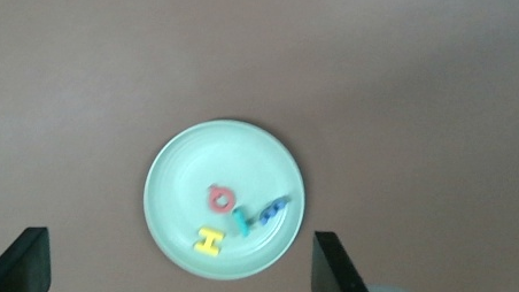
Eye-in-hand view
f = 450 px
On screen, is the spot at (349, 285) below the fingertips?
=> Yes.
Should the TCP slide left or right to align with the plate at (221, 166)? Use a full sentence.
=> To bring the tool in line with the plate at (221, 166), nudge it right.
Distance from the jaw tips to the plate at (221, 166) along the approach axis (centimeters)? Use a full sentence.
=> The forward offset of the plate at (221, 166) from the gripper's fingertips along the gripper's pointing direction is 41.0 centimeters.
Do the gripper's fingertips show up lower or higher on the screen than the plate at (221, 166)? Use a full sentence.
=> The gripper's fingertips are lower in the image.
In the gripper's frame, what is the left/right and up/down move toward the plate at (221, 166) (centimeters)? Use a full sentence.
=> It's 2.4 centimeters to the right and 7.9 centimeters down in the gripper's frame.
